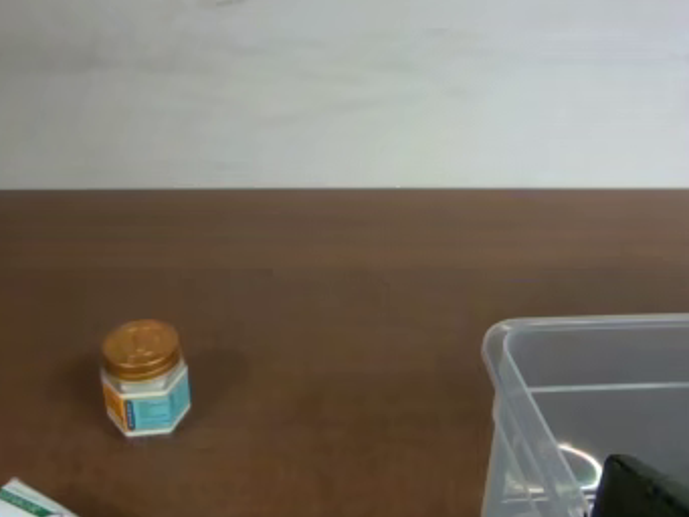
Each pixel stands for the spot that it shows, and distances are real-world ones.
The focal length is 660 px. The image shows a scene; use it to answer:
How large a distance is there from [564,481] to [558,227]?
16.30 inches

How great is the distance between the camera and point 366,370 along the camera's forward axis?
15.62 inches

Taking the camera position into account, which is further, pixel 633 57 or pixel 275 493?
pixel 633 57

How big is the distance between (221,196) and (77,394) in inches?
11.16

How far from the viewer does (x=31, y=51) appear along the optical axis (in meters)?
0.548

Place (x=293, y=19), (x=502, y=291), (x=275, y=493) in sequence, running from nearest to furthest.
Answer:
(x=275, y=493)
(x=502, y=291)
(x=293, y=19)

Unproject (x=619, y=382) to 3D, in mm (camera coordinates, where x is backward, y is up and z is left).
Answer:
(-296, -54, -119)

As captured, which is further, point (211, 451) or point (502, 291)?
point (502, 291)

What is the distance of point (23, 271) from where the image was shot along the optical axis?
0.473 meters

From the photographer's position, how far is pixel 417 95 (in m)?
0.601

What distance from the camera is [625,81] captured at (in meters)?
0.613

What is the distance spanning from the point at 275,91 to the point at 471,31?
17.7 cm

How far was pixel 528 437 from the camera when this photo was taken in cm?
21.9

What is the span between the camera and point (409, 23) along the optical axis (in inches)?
22.44

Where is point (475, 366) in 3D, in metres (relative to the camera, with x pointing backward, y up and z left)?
(-0.408, -0.066, -0.079)

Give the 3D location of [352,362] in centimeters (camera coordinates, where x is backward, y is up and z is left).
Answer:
(-40.4, -6.4, -0.4)

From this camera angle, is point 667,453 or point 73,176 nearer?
point 667,453

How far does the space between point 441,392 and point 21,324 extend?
0.274 meters

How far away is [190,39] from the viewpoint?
558mm

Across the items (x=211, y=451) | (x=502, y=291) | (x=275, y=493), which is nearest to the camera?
(x=275, y=493)

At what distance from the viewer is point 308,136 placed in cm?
60.9

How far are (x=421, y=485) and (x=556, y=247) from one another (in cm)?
29.1

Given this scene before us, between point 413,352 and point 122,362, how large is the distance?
0.182 m
